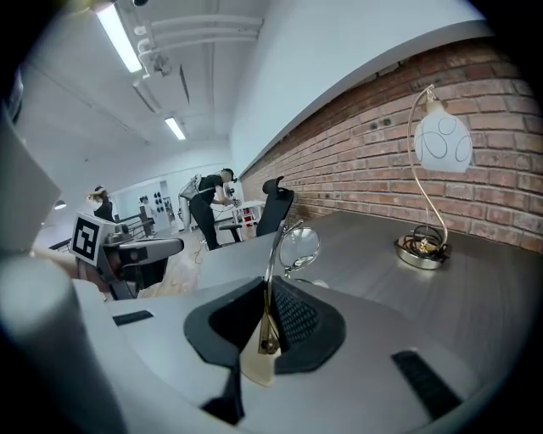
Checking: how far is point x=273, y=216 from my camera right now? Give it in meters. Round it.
1.17 m
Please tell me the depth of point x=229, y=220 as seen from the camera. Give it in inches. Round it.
179 in
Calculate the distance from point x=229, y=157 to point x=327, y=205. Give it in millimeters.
4462 mm
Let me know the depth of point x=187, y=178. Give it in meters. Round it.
3.96 m
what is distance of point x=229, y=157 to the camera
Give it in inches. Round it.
172 in
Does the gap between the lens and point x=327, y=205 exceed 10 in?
Yes
